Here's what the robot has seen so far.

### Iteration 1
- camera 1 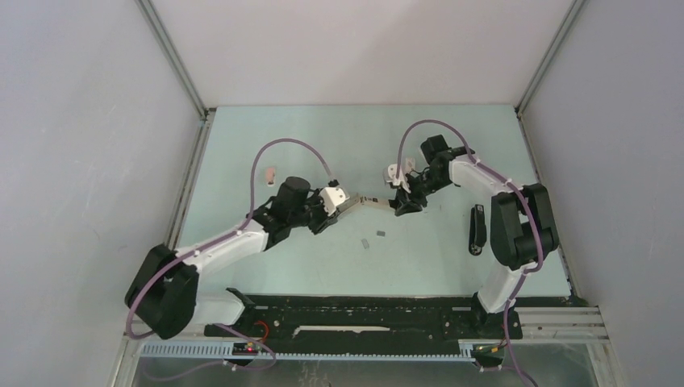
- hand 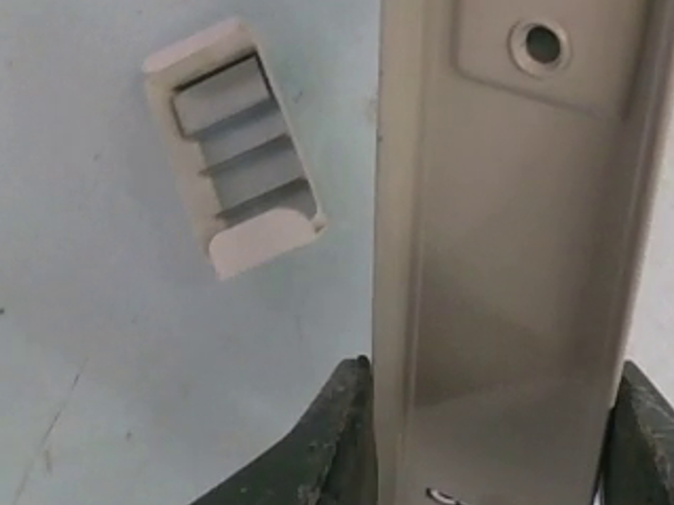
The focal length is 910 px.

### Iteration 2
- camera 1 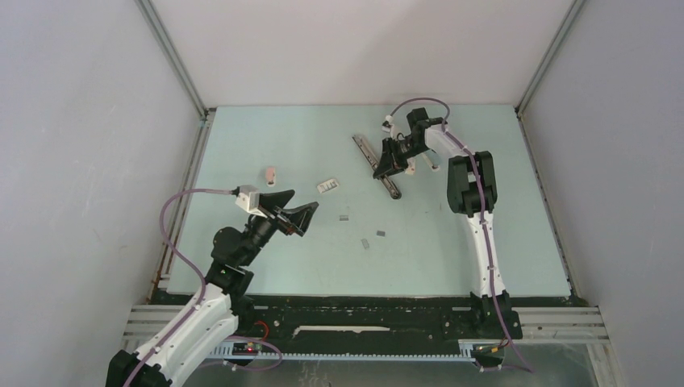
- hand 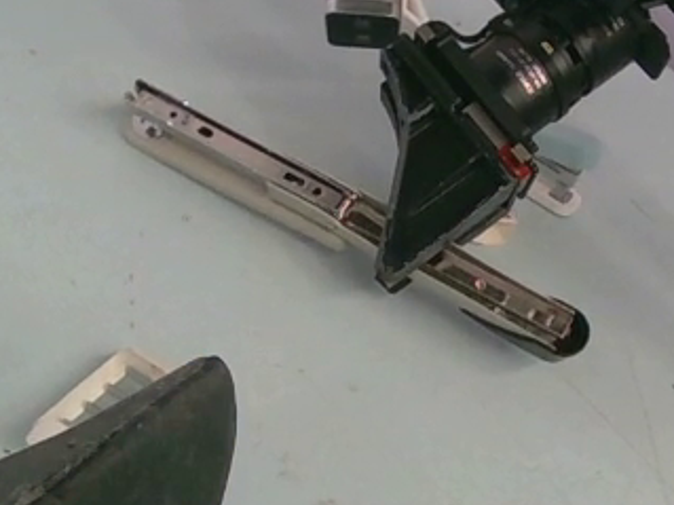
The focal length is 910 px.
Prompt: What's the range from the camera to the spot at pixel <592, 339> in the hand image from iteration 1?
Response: 4.6 inches

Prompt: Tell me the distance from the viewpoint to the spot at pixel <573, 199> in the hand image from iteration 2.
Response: 24.6 inches

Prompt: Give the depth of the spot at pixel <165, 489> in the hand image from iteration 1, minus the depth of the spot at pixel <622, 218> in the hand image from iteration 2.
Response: -15.0 inches

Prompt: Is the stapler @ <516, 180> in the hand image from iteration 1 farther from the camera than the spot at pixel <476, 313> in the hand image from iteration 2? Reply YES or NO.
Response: NO

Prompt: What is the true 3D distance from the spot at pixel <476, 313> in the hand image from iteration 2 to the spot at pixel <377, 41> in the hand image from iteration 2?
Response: 6.5 inches

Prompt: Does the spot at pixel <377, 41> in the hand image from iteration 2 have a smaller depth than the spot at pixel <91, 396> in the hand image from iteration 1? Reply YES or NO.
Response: NO

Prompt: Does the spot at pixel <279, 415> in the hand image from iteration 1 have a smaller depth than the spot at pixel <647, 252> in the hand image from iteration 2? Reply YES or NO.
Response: YES

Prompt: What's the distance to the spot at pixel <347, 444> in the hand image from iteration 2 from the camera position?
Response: 16.5 inches

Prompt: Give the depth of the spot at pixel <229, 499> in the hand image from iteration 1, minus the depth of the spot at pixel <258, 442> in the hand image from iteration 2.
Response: -12.5 inches

